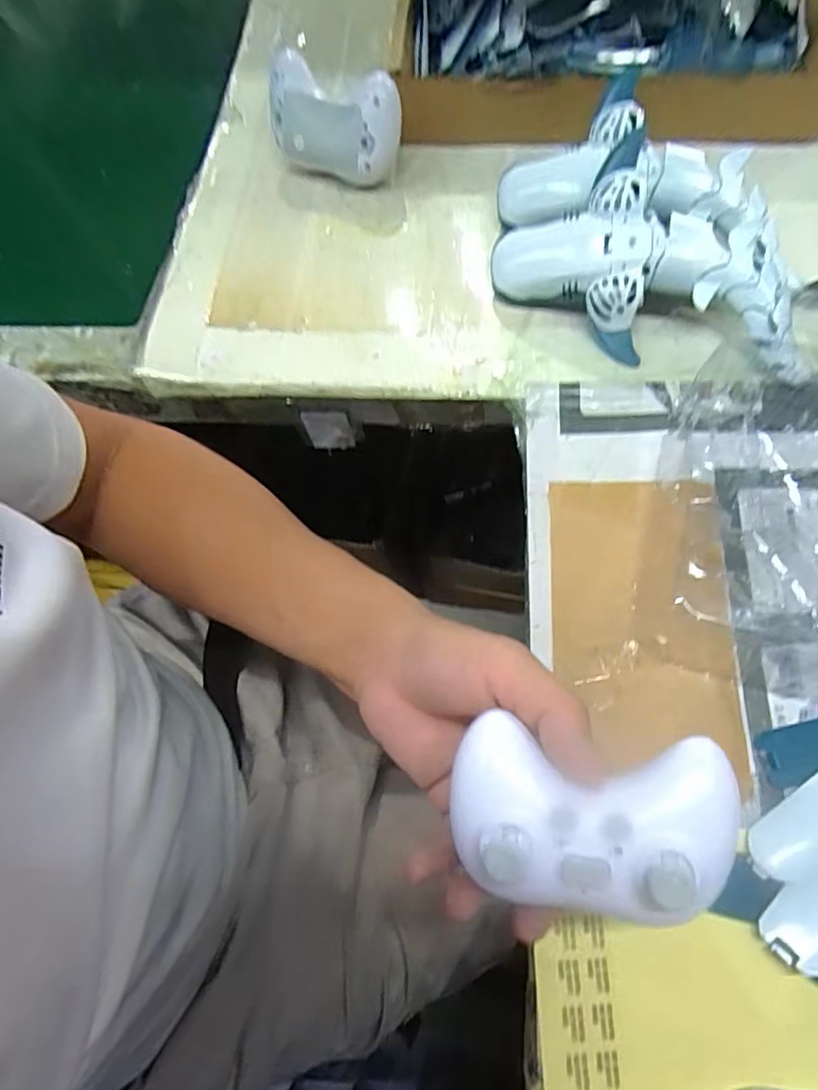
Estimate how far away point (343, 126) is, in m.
0.459
